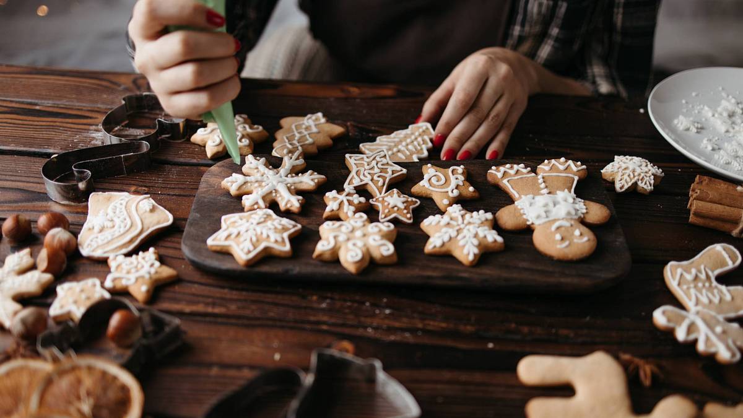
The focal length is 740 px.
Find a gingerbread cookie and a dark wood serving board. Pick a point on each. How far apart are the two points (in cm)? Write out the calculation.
Gingerbread cookie: pixel (550, 207), depth ≈ 57.7 cm
Dark wood serving board: pixel (412, 240), depth ≈ 56.1 cm
Gap in the image plane ≈ 11.2 cm
Depth gap = 57.7 - 56.1 = 1.6 cm
Total distance = √(gap in the image plane² + depth gap²) = √(11.2² + 1.6²) = 11.3 cm
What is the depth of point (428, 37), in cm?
87.3
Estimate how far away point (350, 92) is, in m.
0.775
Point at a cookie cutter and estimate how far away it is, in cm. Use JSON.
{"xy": [97, 326], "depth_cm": 50.1}
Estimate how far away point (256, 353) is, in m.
0.489
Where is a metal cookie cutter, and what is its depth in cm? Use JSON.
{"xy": [111, 155], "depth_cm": 65.4}
